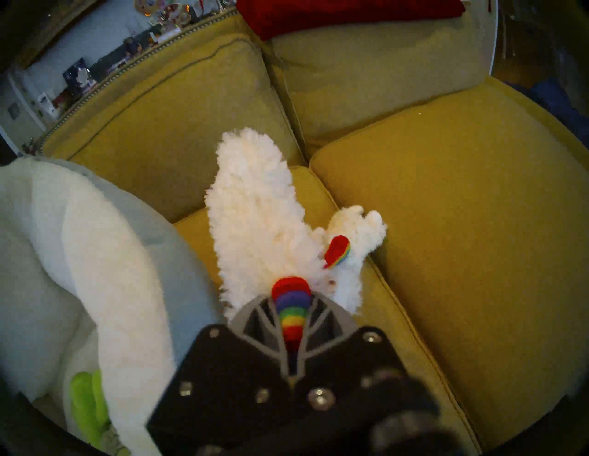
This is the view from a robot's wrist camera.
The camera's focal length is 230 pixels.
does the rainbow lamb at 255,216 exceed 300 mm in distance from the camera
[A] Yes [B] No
B
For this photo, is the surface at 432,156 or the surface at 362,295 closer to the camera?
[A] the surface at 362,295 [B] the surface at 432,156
A
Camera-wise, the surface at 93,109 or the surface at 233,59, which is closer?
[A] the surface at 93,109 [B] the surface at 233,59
B
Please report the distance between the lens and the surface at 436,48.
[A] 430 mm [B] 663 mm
A
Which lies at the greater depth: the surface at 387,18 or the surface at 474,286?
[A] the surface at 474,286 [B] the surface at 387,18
B
